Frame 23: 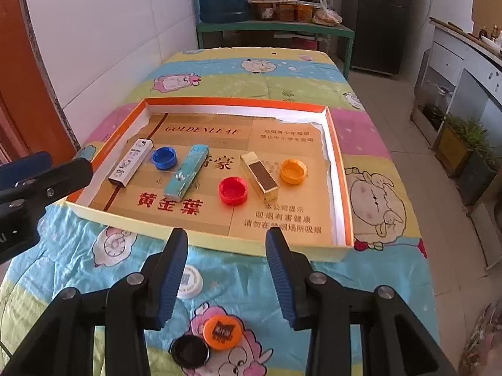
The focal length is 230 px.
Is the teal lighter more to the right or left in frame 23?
left

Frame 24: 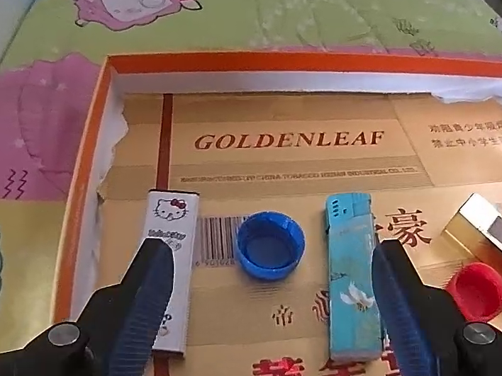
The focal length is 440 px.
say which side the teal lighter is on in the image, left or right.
right

